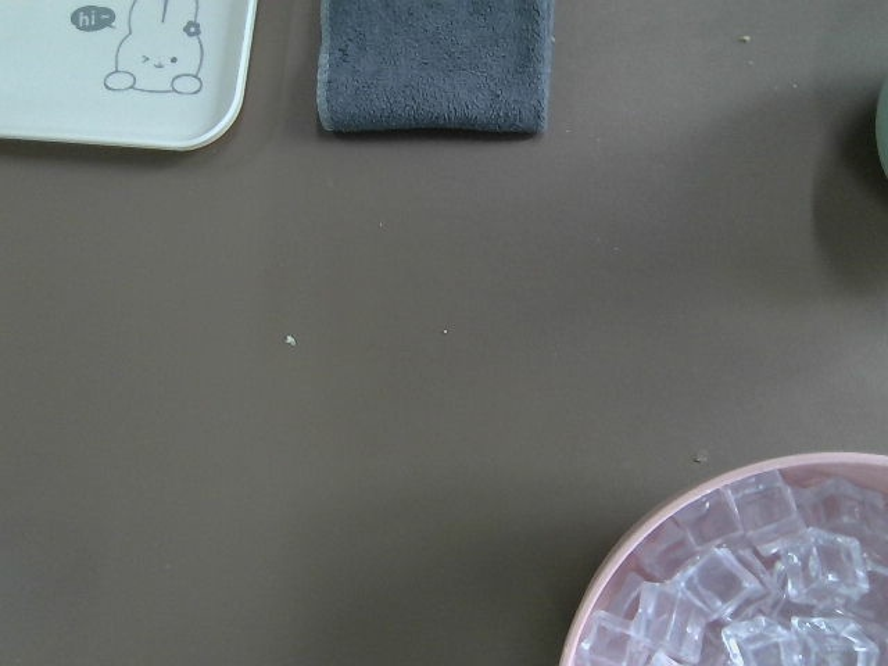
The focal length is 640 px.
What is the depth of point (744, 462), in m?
0.316
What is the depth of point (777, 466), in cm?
22.6
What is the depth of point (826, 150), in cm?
32.6
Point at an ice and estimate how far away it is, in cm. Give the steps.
Pixel: (670, 620)
Endpoints: (636, 614), (703, 629)
Apparent size = √((703 − 636)² + (629 − 614)²) = 69 px
Real size ≈ 2.7 cm
Distance = focal length × real size / apparent size = 640 × 2.7 / 69 = 25.0 cm
